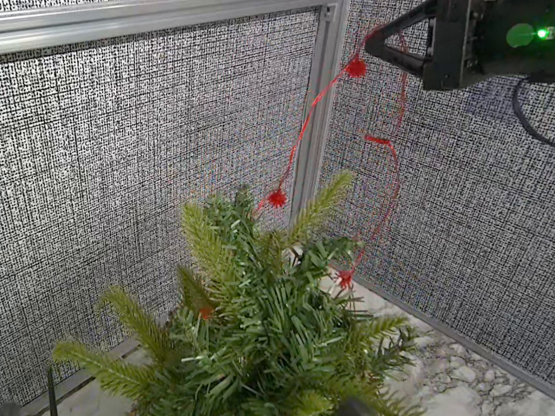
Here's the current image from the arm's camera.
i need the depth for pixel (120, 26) 41.3 cm
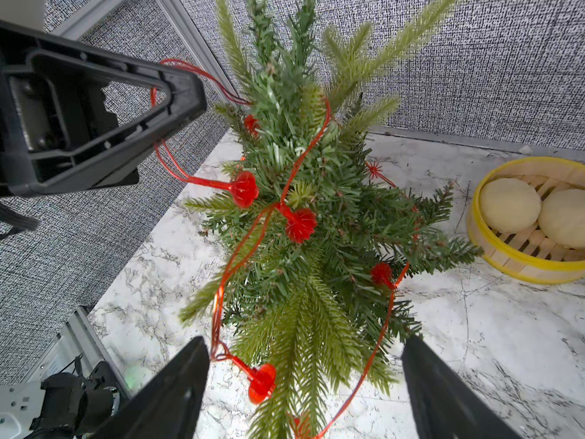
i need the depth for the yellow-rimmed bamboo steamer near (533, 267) 30.3 cm
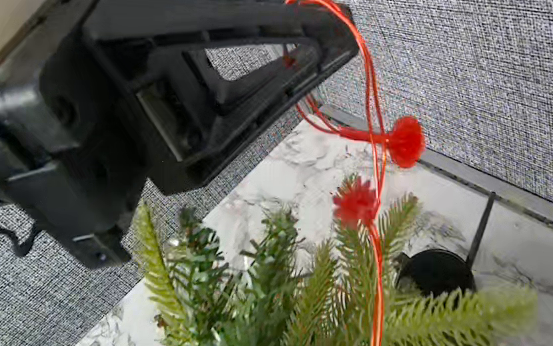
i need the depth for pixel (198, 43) 12.6 cm
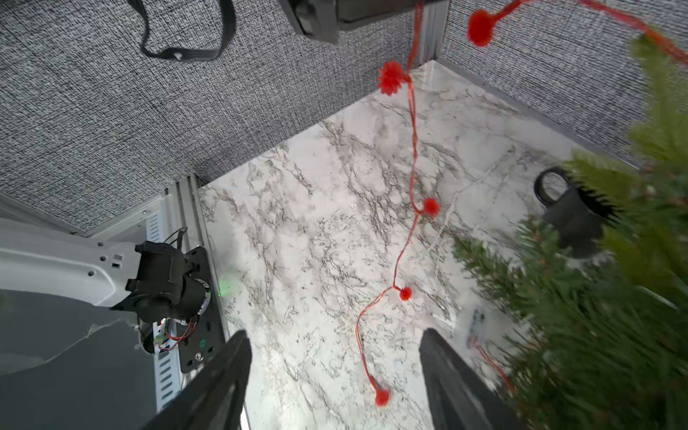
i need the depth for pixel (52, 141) 45.5 cm
